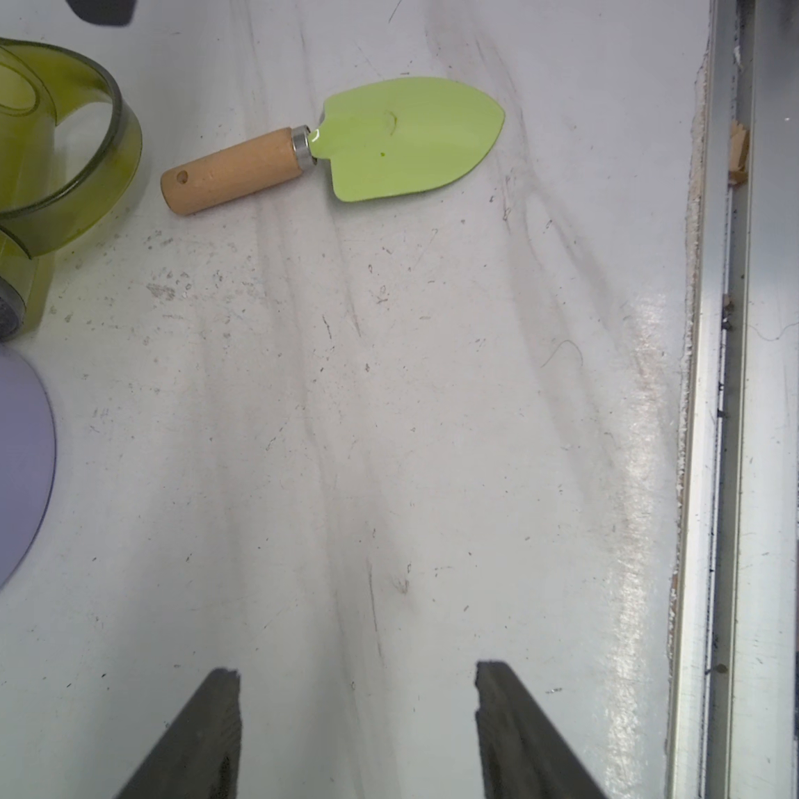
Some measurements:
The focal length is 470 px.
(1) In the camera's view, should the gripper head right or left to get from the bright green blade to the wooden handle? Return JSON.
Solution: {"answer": "left"}
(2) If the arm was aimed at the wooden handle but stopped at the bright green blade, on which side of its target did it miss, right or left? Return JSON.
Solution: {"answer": "right"}
